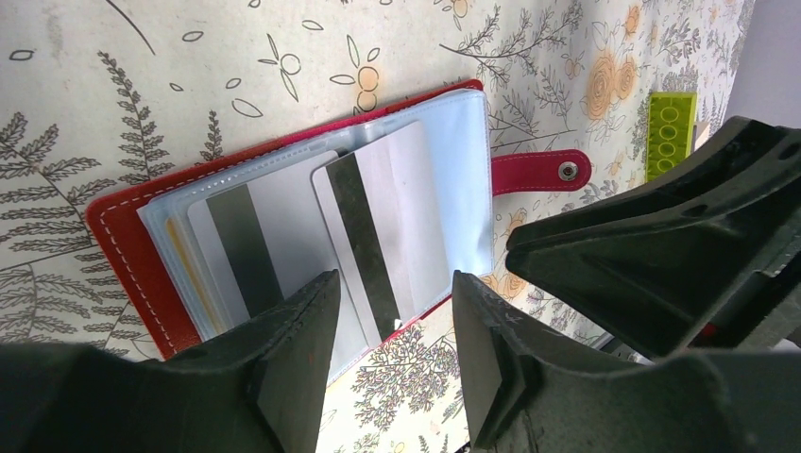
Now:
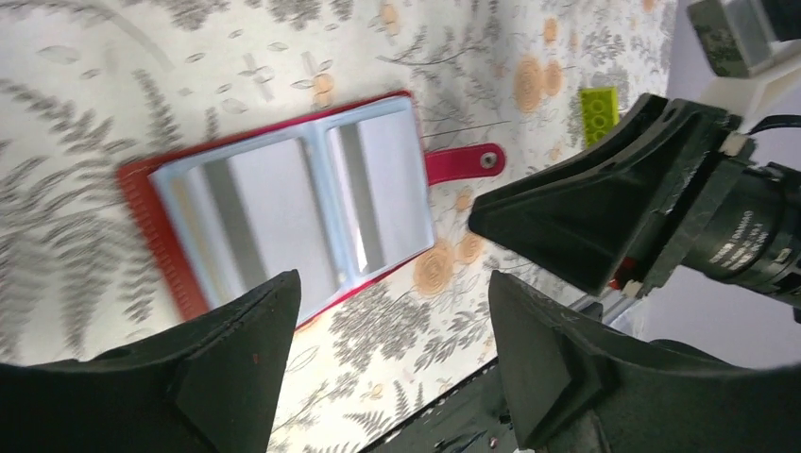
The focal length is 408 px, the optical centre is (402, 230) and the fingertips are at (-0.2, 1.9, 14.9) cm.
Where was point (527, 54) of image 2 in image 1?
[605, 48]
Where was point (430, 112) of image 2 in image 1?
[493, 119]
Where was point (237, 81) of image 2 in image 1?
[252, 73]
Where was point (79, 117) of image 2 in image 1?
[2, 126]
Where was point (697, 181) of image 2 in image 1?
out of view
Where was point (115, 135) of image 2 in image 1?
[62, 152]
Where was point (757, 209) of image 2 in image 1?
out of view
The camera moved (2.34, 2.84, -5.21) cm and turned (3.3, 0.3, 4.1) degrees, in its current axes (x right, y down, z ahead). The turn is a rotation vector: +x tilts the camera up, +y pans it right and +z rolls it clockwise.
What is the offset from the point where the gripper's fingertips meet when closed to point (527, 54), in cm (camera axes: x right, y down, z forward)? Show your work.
Same point in image 1: (605, 48)
Lens distortion: small
Without the rotation = (605, 48) rotated by (-3.3, -0.3, -4.1) degrees = (585, 62)
Shift in x = 585 - 527 = 58 px
Pixels from centre = 585 - 402 = 183 px
Depth = (focal length * move right - pixels from centre * move ahead) / shift = (408 * 2.34 - 183 * (-5.21)) / 58 = (954.72 - (-953.43)) / 58 = 1908.15 / 58 = 32.9 cm
Right of the camera: about 10.2 cm
Down from the camera: about -14.4 cm
From the fingertips = (right, down, depth) - fingertips = (10.2, -14.4, 32.9) - (-0.2, 1.9, 14.9) = (10.4, -16.3, 18.0) cm
Between the fingers? no
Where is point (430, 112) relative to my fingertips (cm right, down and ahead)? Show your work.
Same point in image 1: (493, 119)
Lens distortion: small
Without the rotation = (493, 119) rotated by (-3.3, -0.3, -4.1) degrees = (482, 138)
Shift in x = 482 - 430 = 52 px
Pixels from centre = 482 - 402 = 80 px
Depth = (focal length * move right - pixels from centre * move ahead) / shift = (408 * 2.34 - 80 * (-5.21)) / 52 = (954.72 - (-416.8)) / 52 = 1371.52 / 52 = 26.4 cm
Right of the camera = (x - centre x) * depth / focal length = (430 - 402) * 26.4 / 408 = 1.8 cm
Down from the camera = (y - centre y) * depth / focal length = (112 - 230) * 26.4 / 408 = -7.6 cm
From the fingertips = (right, down, depth) - fingertips = (1.8, -7.6, 26.4) - (-0.2, 1.9, 14.9) = (2.0, -9.5, 11.5) cm
Between the fingers? no
